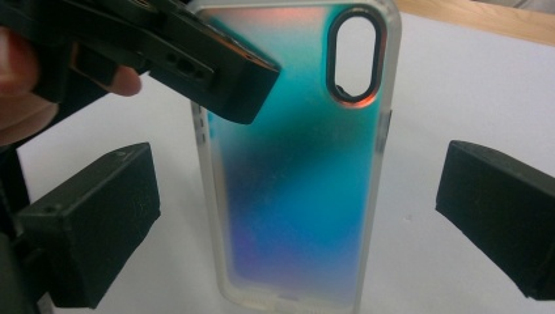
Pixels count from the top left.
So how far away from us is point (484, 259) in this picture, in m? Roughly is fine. Maybe 0.18 meters.
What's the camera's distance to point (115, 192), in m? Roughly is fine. Point (115, 192) sits about 0.07 meters away.
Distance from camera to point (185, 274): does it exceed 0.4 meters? No.
